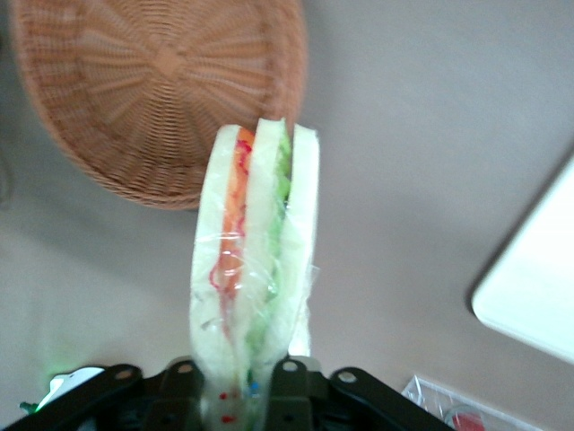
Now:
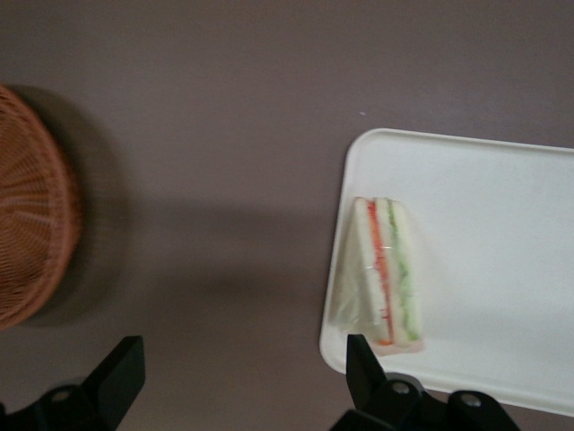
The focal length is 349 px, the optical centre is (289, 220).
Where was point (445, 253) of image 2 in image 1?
out of view
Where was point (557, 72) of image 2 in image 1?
out of view
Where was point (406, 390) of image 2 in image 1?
on the gripper
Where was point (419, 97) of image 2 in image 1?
out of view
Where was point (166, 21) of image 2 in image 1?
out of view
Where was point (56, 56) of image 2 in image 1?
out of view
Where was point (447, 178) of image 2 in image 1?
out of view
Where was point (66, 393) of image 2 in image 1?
on the gripper
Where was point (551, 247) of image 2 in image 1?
out of view
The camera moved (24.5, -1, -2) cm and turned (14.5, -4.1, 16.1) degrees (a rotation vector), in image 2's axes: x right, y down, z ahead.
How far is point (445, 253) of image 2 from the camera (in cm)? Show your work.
Match in image 1: out of view, so can't triangulate
Depth by eye ≈ 35.6 cm
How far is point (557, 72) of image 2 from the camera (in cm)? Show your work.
Match in image 1: out of view, so can't triangulate
Depth by eye ≈ 32.1 cm
